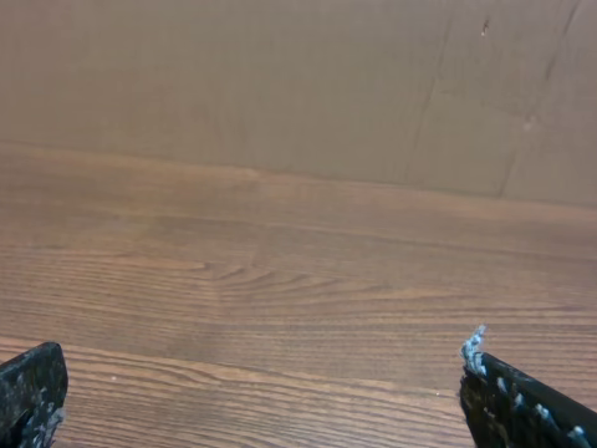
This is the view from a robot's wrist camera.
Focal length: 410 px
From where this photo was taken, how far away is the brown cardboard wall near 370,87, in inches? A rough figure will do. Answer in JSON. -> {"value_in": 22}
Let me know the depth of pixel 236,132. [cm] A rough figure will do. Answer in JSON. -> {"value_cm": 60}
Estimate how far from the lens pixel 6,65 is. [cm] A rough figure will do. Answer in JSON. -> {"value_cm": 56}
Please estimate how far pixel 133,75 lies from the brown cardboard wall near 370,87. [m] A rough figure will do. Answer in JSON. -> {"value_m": 0.33}
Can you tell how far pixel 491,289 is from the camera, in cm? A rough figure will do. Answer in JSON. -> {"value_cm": 42}
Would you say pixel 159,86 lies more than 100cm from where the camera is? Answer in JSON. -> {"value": false}
